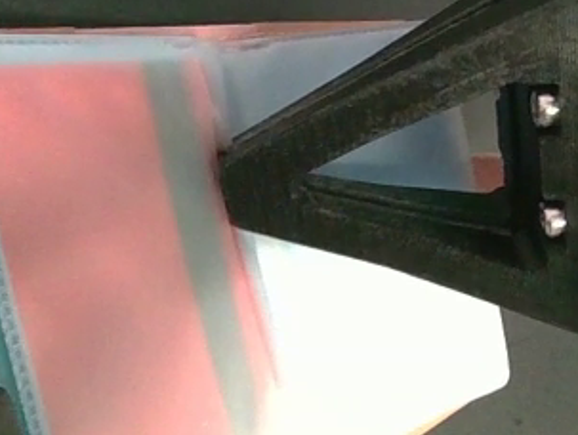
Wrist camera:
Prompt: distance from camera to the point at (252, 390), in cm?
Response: 14.4 centimeters

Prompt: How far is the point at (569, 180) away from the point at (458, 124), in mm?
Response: 51 millimeters

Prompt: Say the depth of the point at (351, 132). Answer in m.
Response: 0.131 meters

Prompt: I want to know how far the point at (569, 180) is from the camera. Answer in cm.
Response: 12.0 centimeters

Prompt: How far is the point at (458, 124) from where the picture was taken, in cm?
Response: 16.8 centimeters

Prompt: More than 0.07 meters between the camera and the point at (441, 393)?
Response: yep

